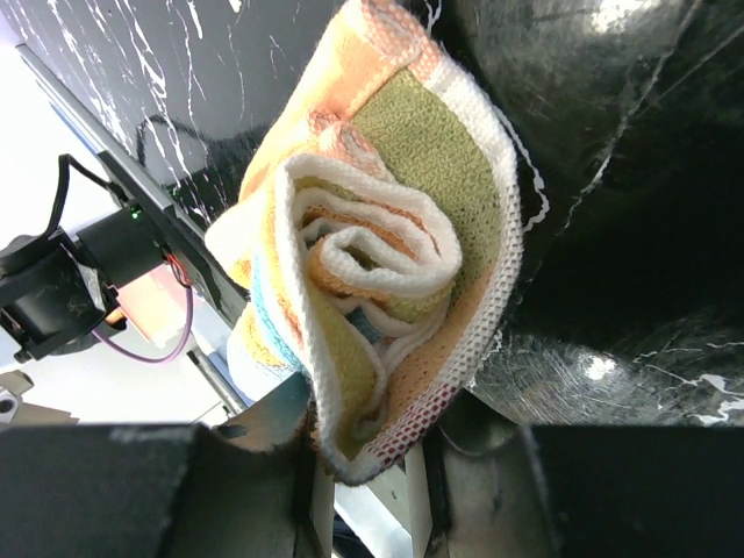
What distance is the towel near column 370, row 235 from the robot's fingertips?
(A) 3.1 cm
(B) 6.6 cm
B
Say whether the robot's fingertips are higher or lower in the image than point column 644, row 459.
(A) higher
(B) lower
A
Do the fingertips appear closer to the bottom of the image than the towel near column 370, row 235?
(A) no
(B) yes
B
